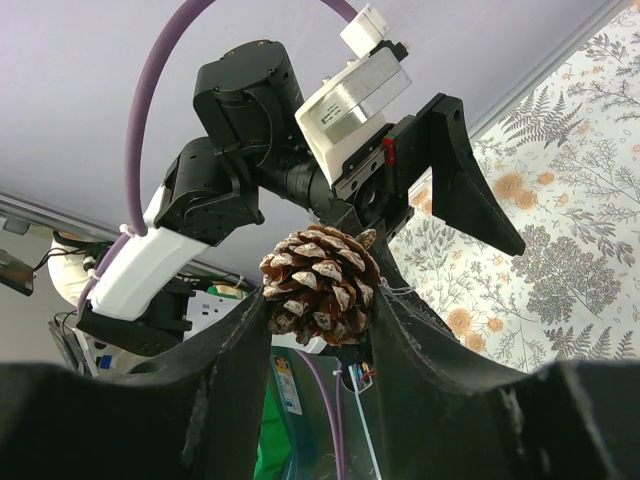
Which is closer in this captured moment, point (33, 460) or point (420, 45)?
point (33, 460)

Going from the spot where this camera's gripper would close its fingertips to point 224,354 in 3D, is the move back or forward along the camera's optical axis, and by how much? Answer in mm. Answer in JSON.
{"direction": "back", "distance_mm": 67}

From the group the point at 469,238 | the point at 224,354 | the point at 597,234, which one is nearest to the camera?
the point at 224,354

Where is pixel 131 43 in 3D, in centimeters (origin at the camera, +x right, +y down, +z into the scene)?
(-26.6, -27.7, 53.5)

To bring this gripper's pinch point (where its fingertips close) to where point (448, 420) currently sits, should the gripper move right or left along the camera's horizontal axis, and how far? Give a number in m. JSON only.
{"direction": "right", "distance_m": 0.018}

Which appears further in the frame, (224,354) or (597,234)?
(597,234)

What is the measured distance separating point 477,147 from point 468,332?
1.043 feet

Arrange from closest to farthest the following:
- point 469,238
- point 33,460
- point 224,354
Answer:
point 33,460 < point 224,354 < point 469,238

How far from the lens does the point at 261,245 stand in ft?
2.872

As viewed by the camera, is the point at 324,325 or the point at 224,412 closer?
the point at 224,412

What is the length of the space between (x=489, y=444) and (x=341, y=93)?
7.01 inches

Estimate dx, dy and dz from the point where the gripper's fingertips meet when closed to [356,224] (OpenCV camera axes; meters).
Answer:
(0.020, -0.030, 0.070)

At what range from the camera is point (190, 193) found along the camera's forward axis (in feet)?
0.993

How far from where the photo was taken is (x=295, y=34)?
0.579 m

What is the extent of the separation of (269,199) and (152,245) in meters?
0.449

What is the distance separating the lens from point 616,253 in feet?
1.500

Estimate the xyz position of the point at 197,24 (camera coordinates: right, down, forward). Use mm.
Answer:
(-175, -304, 537)

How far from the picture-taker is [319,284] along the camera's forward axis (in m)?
0.132

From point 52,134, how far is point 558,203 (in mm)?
754

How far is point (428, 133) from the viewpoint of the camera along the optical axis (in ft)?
0.873

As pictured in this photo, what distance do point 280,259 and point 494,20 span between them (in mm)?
669

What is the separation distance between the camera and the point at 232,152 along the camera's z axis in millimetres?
279

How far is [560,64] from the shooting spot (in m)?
0.606

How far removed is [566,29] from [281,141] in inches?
25.59

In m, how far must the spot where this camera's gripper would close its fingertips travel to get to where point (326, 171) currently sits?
0.096

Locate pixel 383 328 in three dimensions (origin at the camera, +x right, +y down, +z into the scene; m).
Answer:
(0.015, 0.021, 0.098)

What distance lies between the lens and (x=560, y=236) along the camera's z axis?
51.3 centimetres
